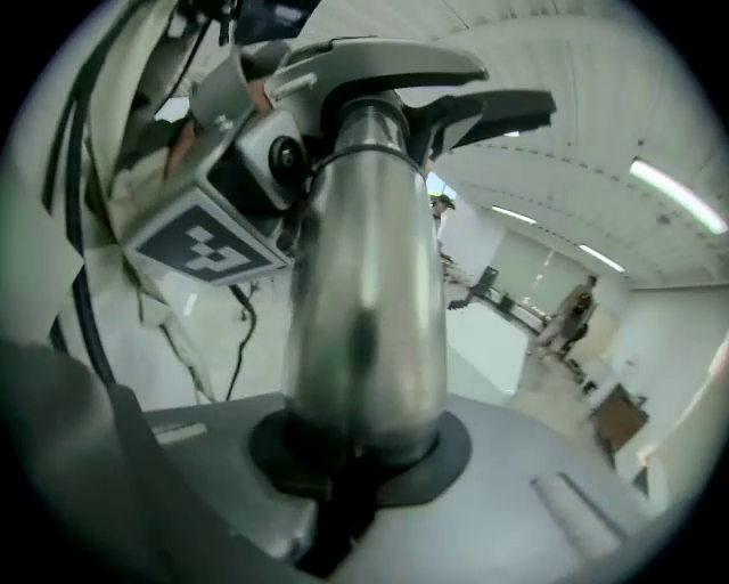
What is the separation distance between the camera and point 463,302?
138.6 cm

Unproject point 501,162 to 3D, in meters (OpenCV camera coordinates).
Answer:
(2.323, -2.192, 2.069)

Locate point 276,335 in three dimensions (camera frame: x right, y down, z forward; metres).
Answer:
(-0.696, 0.352, 1.216)

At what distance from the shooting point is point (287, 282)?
6.597 feet

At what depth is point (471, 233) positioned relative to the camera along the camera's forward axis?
528.3 centimetres

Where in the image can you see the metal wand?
(366,285)

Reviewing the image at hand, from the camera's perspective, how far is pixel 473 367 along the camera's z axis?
72.9 centimetres

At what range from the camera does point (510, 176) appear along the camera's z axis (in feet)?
7.557

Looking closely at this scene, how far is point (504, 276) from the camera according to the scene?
4683 mm

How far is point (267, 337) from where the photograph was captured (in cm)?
117.4

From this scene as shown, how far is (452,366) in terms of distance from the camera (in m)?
0.817
